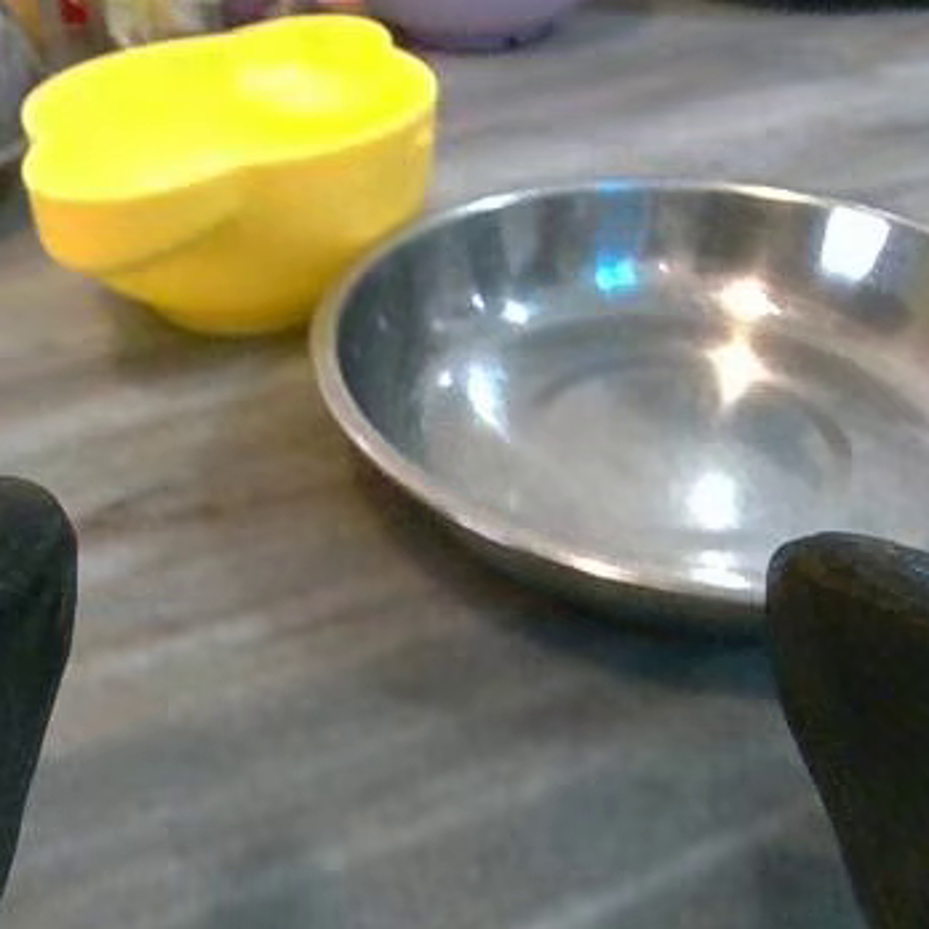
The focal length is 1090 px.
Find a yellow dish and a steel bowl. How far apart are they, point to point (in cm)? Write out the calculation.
Yellow dish: at (212, 177), depth ≈ 23.1 cm
Steel bowl: at (639, 385), depth ≈ 25.1 cm
Gap across the image ≈ 10.5 cm
Depth gap = 25.1 − 23.1 = 2.0 cm
Straight-line distance = √(gap across the image² + depth gap²) = √(10.5² + 2.0²) = 10.7 cm
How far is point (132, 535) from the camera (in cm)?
22.2
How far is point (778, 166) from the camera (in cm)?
36.4
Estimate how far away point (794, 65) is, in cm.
44.5
